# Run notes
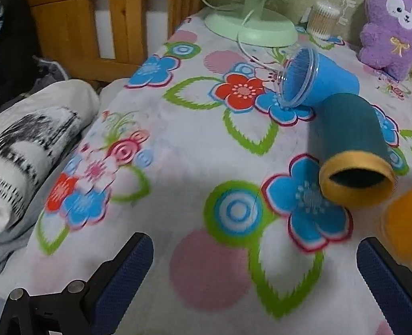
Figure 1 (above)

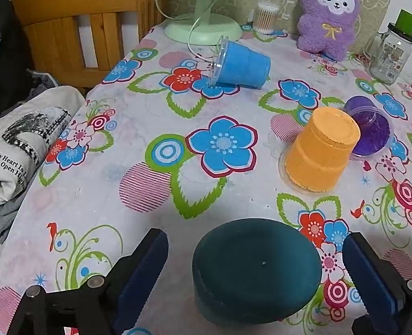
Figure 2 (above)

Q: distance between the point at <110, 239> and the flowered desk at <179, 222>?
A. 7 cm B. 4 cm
A.
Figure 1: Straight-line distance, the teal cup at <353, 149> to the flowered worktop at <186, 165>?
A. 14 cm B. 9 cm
A.
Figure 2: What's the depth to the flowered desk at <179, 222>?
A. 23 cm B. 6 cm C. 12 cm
A.
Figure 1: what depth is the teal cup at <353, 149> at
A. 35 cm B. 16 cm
B.
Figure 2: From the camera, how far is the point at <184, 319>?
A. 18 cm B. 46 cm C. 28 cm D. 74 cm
A.
